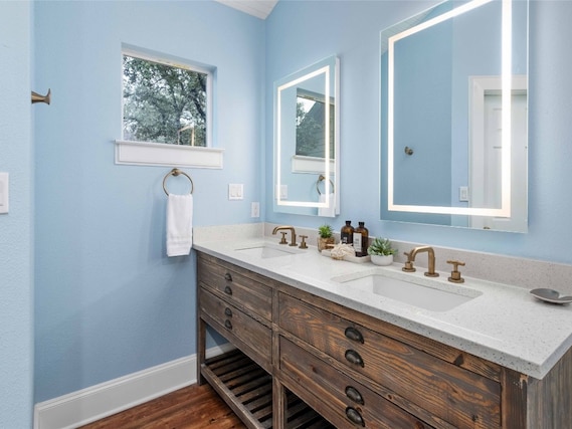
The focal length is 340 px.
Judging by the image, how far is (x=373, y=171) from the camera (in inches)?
64.6

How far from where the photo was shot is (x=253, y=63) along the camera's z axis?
2343mm

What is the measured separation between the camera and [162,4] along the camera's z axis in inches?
77.3

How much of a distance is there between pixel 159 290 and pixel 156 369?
457mm

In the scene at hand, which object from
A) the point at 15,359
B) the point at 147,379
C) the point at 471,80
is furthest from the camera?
the point at 147,379

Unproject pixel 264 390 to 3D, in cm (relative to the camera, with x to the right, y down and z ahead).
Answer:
(-12, 98, 187)

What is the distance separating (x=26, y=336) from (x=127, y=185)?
972 mm

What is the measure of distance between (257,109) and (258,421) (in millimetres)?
1891

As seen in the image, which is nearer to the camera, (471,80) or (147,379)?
(471,80)

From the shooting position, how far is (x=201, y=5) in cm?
210

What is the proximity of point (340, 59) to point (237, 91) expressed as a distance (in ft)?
2.54

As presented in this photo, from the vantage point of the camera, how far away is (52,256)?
5.56ft

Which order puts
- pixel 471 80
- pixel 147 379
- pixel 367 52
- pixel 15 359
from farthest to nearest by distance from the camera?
pixel 147 379, pixel 367 52, pixel 471 80, pixel 15 359

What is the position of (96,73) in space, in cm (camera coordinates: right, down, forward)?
(-98, -73, 178)

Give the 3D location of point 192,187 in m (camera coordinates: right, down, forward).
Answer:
(-0.57, -0.17, 2.09)

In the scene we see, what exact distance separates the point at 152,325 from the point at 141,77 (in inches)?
57.8

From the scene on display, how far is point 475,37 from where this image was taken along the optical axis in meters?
1.23

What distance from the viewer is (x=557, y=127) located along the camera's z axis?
104cm

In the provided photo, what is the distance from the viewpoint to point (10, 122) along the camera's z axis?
39.4 inches

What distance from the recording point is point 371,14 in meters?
1.63

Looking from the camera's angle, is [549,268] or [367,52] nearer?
[549,268]

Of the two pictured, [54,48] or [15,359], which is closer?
[15,359]

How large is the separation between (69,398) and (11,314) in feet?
3.44
